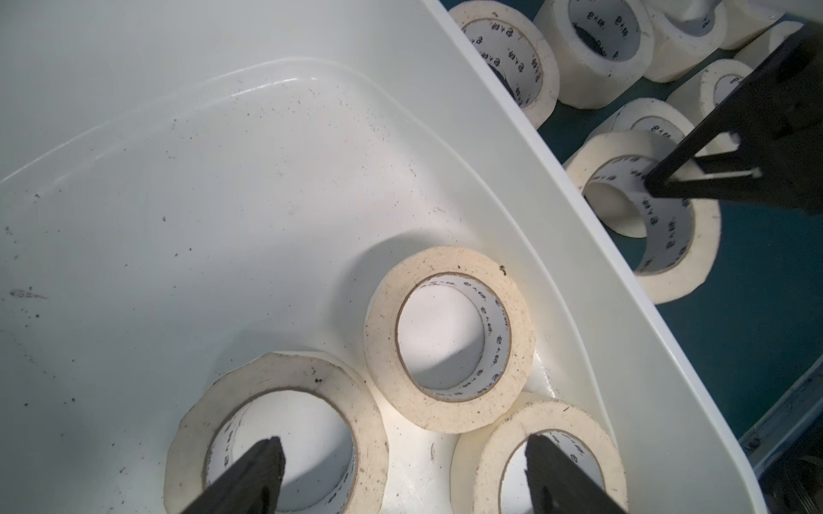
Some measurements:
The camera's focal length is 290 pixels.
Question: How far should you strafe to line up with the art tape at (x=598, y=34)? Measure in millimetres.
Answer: 203 mm right.

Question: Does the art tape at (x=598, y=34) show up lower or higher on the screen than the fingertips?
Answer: Higher.

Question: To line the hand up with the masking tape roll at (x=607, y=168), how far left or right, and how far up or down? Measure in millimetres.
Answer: 145 mm right, 55 mm up.

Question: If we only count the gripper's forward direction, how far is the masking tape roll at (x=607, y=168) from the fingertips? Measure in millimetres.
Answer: 154 mm.

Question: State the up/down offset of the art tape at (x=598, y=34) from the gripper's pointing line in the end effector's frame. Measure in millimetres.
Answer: 158 mm up.

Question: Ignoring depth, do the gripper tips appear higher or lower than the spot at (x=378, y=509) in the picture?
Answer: Higher.

